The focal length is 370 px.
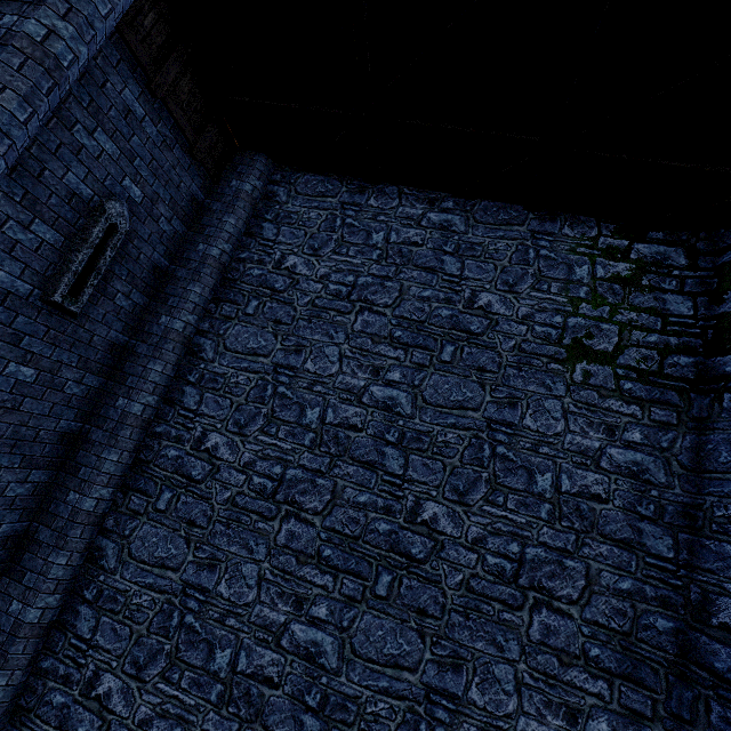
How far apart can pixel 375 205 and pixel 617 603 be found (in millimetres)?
7156

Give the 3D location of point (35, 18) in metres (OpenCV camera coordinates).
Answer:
(-3.08, -3.24, 3.41)

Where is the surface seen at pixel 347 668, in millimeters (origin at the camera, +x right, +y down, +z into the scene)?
(-227, 3892, 4691)

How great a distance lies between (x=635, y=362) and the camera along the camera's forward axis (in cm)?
552

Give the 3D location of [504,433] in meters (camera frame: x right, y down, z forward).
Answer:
(2.05, 1.00, 5.40)

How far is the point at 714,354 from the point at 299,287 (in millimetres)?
6412

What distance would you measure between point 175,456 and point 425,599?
14.0ft

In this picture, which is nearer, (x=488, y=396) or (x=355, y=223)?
(x=488, y=396)

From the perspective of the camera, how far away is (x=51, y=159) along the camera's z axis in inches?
174

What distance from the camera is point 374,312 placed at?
625cm

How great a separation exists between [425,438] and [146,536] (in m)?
4.43

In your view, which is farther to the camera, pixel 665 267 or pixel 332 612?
pixel 665 267

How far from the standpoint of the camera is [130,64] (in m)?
5.01

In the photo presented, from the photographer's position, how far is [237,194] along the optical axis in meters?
6.99

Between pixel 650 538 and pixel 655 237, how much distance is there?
476 cm

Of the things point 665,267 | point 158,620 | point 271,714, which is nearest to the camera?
point 271,714

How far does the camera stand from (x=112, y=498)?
5.65 meters

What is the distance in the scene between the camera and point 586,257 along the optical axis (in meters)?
6.15

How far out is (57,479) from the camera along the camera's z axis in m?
5.55

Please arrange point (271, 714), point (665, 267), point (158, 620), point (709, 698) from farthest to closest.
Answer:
1. point (665, 267)
2. point (158, 620)
3. point (271, 714)
4. point (709, 698)

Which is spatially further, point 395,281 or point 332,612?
point 395,281

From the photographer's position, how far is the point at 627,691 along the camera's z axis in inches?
170

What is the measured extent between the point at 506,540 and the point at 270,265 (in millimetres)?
5898
